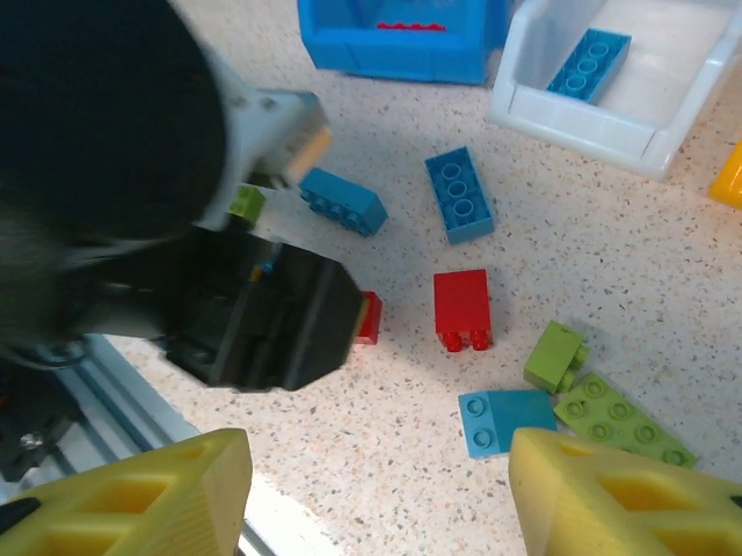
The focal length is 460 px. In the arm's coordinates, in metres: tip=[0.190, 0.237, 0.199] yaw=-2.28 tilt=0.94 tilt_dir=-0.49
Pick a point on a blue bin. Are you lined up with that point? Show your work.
Blue bin: at (343, 39)
Going straight down, the gripper lands at: (472, 482)
Error right in the picture ~ -0.064 m
Error up in the picture ~ 0.318 m
Picture right, in the arm's axes = (cos(yaw), sin(yaw)) = (cos(-2.28), sin(-2.28)) = (-0.651, -0.759)
Picture up, in the arm's axes = (-sin(yaw), cos(yaw)) = (0.759, -0.651)
Move = error right * picture right + error up * picture up = -0.064 * (-0.651, -0.759) + 0.318 * (0.759, -0.651) = (0.283, -0.158) m
New position = tip + move = (0.190, 0.237) + (0.283, -0.158) = (0.473, 0.079) m
Distance to move = sqrt(0.283**2 + (-0.158)**2) = 0.324 m
Lined up (within 0.02 m)? 0.324 >= 0.02, so no
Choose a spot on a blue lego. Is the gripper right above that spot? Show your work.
Blue lego: at (591, 68)
Going straight down, the gripper lands at: (472, 482)
Error right in the picture ~ 0.112 m
Error up in the picture ~ 0.265 m
Picture right, in the arm's axes = (cos(yaw), sin(yaw)) = (cos(-2.28), sin(-2.28)) = (-0.651, -0.759)
Picture up, in the arm's axes = (-sin(yaw), cos(yaw)) = (0.759, -0.651)
Move = error right * picture right + error up * picture up = 0.112 * (-0.651, -0.759) + 0.265 * (0.759, -0.651) = (0.128, -0.258) m
New position = tip + move = (0.190, 0.237) + (0.128, -0.258) = (0.318, -0.021) m
Distance to move = sqrt(0.128**2 + (-0.258)**2) = 0.288 m
Lined up (within 0.02 m)? 0.288 >= 0.02, so no
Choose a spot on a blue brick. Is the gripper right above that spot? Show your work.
Blue brick: at (467, 217)
Going straight down, the gripper lands at: (472, 482)
Error right in the picture ~ 0.014 m
Error up in the picture ~ 0.160 m
Picture right, in the arm's axes = (cos(yaw), sin(yaw)) = (cos(-2.28), sin(-2.28)) = (-0.651, -0.759)
Picture up, in the arm's axes = (-sin(yaw), cos(yaw)) = (0.759, -0.651)
Move = error right * picture right + error up * picture up = 0.014 * (-0.651, -0.759) + 0.160 * (0.759, -0.651) = (0.112, -0.115) m
New position = tip + move = (0.190, 0.237) + (0.112, -0.115) = (0.302, 0.122) m
Distance to move = sqrt(0.112**2 + (-0.115)**2) = 0.161 m
Lined up (within 0.02 m)? 0.161 >= 0.02, so no
